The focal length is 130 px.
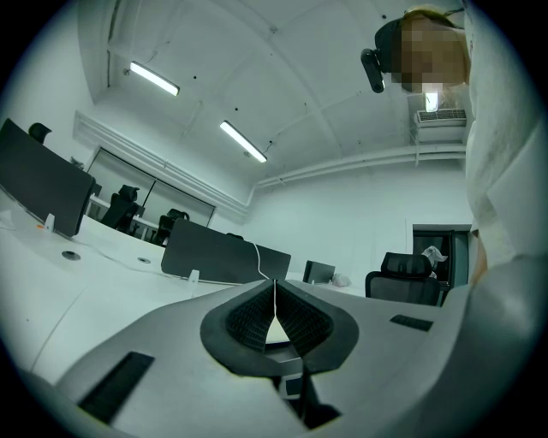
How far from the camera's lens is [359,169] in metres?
2.287

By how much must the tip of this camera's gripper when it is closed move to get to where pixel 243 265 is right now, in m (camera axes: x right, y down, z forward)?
(-0.166, 0.211, 0.554)

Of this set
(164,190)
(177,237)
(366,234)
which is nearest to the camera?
(177,237)

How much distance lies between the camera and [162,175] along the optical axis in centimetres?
246.7

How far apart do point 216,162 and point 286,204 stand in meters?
2.227

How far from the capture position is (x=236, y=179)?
3689 millimetres

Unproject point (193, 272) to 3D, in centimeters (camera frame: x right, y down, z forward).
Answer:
(-34.0, 23.8, 47.6)

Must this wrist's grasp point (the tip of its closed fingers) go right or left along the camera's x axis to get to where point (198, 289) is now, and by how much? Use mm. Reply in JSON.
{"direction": "left", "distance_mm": 299}

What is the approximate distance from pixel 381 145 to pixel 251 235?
3.805m

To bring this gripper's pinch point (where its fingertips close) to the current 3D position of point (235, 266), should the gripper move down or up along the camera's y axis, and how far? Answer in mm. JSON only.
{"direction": "down", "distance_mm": 204}

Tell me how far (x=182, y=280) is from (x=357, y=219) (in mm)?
2419

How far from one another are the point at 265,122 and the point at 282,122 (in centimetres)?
36.7

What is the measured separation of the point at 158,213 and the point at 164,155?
4.626ft

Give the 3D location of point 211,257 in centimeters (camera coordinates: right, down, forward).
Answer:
(-28.0, 18.9, 54.7)

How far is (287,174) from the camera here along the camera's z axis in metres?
3.202

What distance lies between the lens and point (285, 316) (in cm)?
8.6

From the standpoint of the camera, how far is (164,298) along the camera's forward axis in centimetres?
26.3

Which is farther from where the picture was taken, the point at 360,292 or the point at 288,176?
the point at 288,176

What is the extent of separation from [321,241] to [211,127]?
3.580m

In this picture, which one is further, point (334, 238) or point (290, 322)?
point (334, 238)

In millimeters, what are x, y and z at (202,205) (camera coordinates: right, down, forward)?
(-1981, -316, 3370)

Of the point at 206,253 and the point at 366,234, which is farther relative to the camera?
the point at 366,234

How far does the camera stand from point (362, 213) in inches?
77.89

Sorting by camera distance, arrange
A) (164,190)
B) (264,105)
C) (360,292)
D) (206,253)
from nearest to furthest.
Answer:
(206,253), (360,292), (264,105), (164,190)

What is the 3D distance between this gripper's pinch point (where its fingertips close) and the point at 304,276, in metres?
1.259

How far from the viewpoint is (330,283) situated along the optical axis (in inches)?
60.60

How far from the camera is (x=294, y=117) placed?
2109 millimetres
